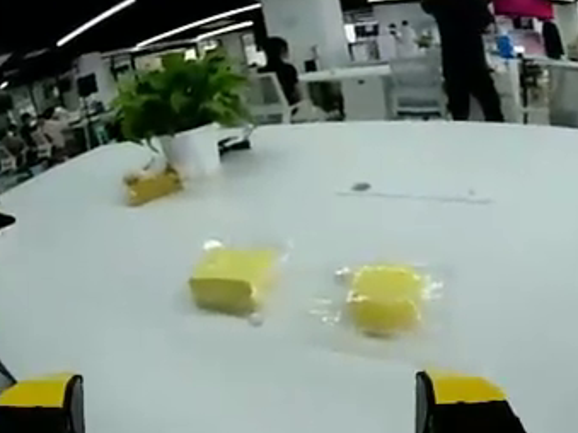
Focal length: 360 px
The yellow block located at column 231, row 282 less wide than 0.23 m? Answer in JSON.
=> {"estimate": true}
